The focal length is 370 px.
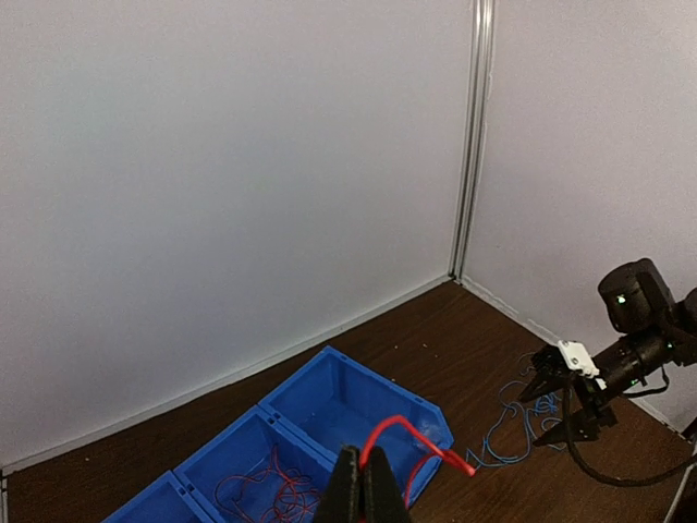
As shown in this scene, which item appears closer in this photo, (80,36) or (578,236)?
(80,36)

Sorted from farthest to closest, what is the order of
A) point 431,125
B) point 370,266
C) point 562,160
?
point 370,266, point 431,125, point 562,160

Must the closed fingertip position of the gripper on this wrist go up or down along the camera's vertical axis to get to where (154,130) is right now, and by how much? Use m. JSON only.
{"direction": "up", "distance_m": 0.242}

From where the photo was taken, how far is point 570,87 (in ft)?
1.79

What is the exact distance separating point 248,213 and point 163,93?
8.99 inches

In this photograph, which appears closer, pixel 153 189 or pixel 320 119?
pixel 153 189

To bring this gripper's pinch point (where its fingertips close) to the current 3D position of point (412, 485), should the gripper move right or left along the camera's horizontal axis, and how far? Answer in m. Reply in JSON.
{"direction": "right", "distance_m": 0.072}

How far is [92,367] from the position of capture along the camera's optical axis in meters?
0.49

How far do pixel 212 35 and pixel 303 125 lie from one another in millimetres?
201

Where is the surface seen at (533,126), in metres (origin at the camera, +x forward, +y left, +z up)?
(0.646, -0.354, 0.295)

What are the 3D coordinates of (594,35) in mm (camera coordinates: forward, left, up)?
(460, -416, 418)

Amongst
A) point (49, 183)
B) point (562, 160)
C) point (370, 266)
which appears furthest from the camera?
point (370, 266)

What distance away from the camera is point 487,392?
2.025 feet

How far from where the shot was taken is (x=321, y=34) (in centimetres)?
47.8

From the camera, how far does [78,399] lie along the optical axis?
489 millimetres

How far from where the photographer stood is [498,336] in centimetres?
74.3

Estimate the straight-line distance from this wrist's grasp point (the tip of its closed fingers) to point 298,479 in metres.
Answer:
0.47

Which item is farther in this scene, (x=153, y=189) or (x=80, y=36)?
(x=153, y=189)

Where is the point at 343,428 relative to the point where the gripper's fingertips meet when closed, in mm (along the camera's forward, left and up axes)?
(469, 24, -201)

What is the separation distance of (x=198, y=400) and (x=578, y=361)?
609 mm

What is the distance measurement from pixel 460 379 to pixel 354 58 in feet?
1.95

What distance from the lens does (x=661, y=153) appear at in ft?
1.47

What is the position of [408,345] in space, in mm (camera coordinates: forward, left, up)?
(727, -103, -147)

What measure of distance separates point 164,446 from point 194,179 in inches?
17.26

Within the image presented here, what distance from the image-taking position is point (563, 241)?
67.7 cm

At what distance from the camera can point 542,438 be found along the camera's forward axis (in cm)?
35.7

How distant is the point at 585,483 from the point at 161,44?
2.887ft
